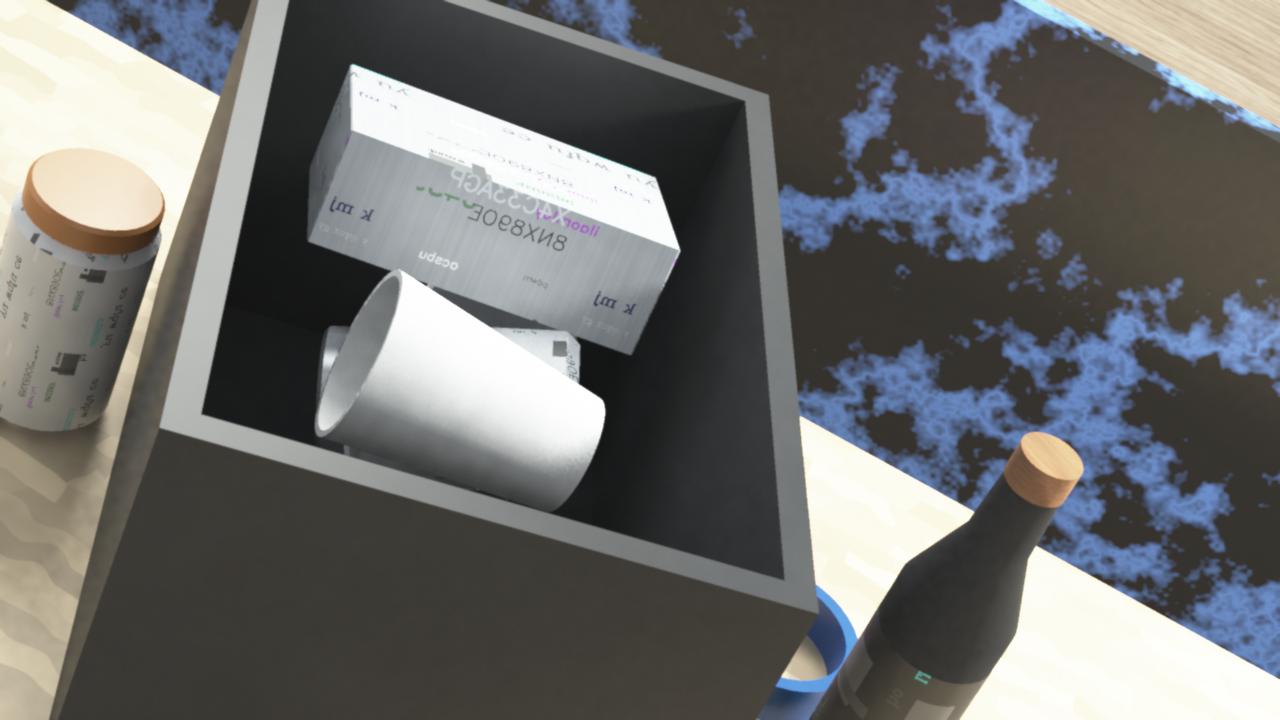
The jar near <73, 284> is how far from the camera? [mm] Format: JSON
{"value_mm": 1113}

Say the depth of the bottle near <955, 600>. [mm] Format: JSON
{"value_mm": 1084}

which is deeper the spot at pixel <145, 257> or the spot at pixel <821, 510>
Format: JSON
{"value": "spot at pixel <821, 510>"}

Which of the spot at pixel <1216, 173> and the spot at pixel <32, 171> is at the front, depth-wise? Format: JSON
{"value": "spot at pixel <32, 171>"}

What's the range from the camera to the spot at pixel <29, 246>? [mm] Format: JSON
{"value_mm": 1109}

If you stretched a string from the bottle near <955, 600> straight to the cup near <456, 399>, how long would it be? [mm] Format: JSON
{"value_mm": 249}

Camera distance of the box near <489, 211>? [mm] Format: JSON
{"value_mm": 1085}

